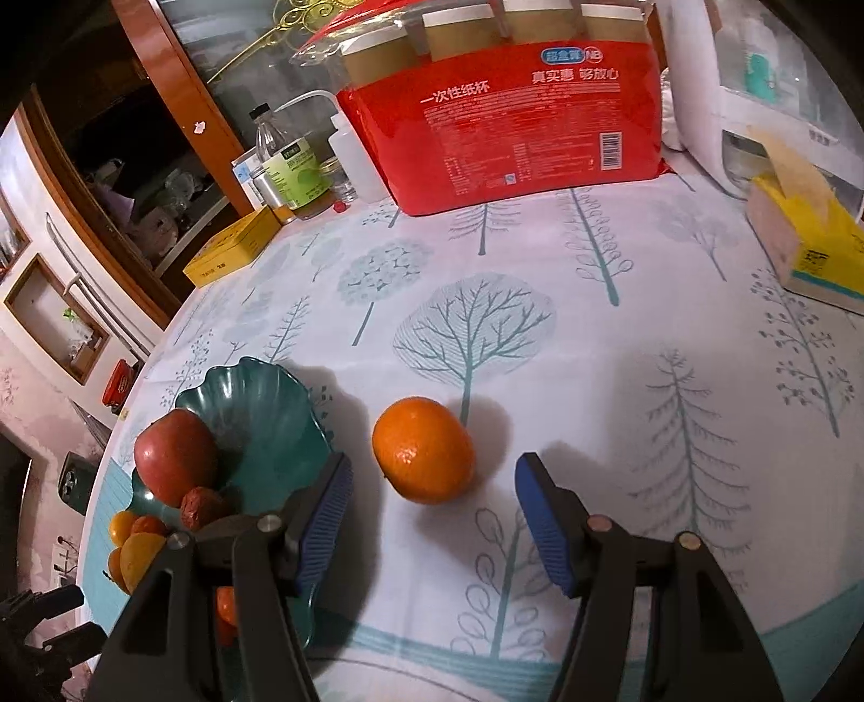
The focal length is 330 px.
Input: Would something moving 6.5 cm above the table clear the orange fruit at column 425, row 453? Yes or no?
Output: yes
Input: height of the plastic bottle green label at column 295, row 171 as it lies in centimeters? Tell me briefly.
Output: I'd say 10.9 cm.
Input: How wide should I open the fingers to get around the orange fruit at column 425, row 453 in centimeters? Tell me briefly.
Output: It's about 3.5 cm across.
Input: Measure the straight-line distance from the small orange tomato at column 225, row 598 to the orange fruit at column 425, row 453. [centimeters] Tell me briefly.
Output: The distance is about 12.7 cm.
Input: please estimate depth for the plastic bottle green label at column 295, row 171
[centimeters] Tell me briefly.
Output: It's roughly 36.7 cm from the lens.
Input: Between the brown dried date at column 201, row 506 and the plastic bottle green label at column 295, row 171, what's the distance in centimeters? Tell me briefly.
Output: That's roughly 42.3 cm.
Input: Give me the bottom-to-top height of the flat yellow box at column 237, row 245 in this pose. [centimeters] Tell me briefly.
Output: It stands 4.8 cm high.
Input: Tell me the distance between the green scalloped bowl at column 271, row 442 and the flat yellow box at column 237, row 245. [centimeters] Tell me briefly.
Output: Straight line: 35.5 cm.
